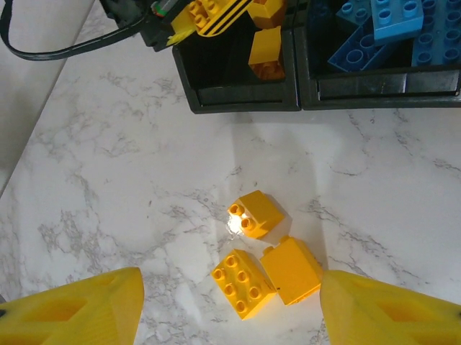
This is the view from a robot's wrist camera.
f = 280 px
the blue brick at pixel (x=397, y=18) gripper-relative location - Right by 11.4 cm / up by 8.9 cm / forward by 15.4 cm
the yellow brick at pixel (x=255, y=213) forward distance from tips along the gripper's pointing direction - 13.2 cm
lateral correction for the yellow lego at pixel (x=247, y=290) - Right
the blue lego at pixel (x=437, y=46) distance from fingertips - 20.8 cm
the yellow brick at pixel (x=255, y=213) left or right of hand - Right
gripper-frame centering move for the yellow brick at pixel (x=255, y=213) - Right by 1.9 cm / down by 5.6 cm
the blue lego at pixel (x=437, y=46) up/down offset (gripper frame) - Up by 7.2 cm
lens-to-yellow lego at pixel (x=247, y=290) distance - 22.6 cm
